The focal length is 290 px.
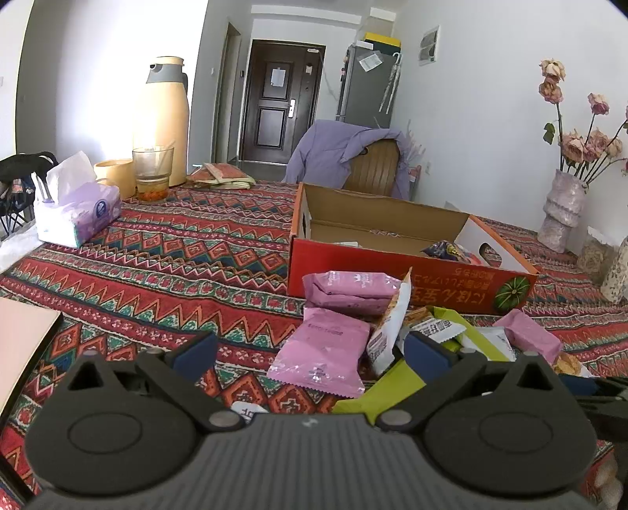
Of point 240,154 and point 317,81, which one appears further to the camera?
point 240,154

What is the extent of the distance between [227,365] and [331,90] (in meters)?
4.837

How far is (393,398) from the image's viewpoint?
18.2cm

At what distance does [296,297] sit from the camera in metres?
0.317

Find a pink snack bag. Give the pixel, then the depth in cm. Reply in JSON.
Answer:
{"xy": [325, 348], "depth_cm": 22.7}

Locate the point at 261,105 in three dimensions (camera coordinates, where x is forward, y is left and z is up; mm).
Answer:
(4221, 814, 2518)

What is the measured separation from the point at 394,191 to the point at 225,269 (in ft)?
3.691

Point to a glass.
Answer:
(153, 172)

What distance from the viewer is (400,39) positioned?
2.478m

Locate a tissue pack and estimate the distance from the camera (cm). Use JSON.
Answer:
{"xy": [79, 212], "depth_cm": 31.4}

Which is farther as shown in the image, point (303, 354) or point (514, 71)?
point (514, 71)

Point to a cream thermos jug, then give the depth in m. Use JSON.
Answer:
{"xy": [163, 121], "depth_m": 0.536}

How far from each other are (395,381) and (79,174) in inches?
19.70

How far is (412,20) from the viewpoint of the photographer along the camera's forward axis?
209.3 centimetres

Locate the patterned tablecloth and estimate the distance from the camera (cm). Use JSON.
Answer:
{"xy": [165, 258], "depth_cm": 34.4}

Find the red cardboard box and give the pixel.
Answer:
(392, 270)

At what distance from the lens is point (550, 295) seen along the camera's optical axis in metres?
0.411

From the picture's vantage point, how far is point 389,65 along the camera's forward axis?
2533mm

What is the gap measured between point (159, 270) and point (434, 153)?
2.003 meters

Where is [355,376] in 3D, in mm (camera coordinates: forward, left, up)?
(209, -33, -87)

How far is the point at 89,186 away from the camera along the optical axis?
1.176 ft

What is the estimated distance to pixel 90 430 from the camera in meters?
0.042

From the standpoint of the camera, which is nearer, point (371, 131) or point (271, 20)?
point (371, 131)
